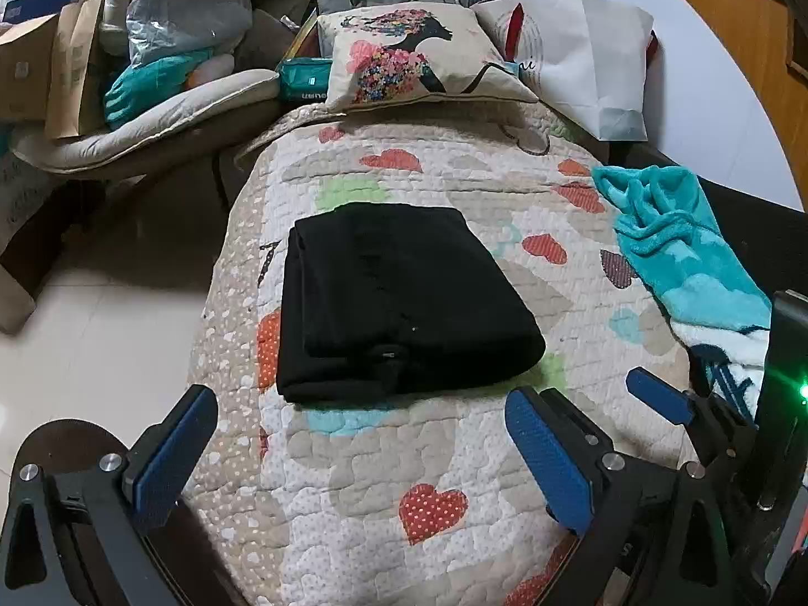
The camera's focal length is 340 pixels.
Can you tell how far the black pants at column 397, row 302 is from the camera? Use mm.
224mm.
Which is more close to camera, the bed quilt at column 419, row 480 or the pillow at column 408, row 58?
The bed quilt.
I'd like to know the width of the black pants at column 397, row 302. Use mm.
193mm.
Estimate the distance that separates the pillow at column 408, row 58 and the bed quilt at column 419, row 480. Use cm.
58.0cm.
